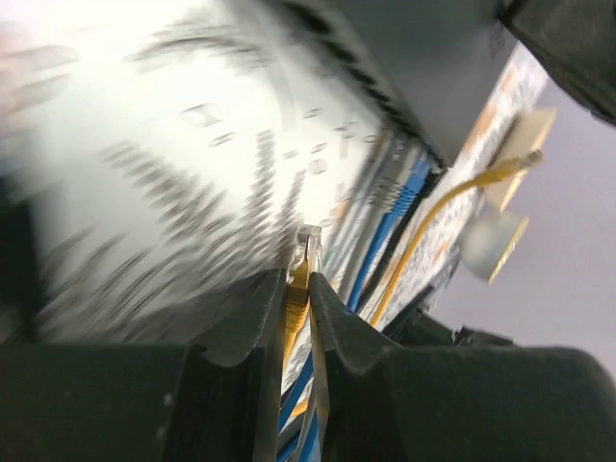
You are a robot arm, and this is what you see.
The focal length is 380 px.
Input: depth from camera for the switch at column 414, row 58
Answer in mm. No need to be exact.
Output: around 100 mm
Input: which one is more distant pixel column 573, row 61 or pixel column 373, row 175
Output: pixel column 373, row 175
Input: From where the camera stands, is pixel column 477, row 156 or pixel column 269, row 242 closer?
Output: pixel column 269, row 242
